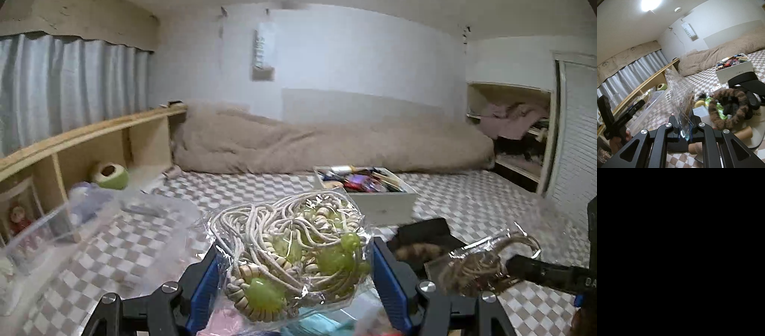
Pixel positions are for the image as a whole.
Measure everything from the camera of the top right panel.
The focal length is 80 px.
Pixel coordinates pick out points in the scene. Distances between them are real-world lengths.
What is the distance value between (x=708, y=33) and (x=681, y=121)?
1.328 meters

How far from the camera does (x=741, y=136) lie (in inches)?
5.08

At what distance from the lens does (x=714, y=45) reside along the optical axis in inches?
42.89

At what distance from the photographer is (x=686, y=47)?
1.331 metres

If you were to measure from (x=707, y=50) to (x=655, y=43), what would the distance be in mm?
1049

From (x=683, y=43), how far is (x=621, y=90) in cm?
125.9

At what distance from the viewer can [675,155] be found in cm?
25.3

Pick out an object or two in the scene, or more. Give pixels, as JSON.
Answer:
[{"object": "flat clear bag", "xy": [682, 95]}]

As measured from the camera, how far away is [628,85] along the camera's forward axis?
94.3 cm

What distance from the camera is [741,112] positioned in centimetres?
15.2

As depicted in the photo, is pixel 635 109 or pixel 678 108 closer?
pixel 678 108

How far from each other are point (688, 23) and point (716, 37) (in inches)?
19.92

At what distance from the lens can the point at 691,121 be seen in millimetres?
84

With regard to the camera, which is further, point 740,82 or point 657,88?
point 657,88

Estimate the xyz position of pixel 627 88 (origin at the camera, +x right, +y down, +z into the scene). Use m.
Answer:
(-0.743, 0.054, 0.923)

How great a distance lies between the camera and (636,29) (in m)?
0.750

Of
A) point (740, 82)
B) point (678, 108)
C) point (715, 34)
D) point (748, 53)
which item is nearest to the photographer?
point (678, 108)

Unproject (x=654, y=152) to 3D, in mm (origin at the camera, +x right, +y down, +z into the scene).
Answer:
(-21, 51, 42)
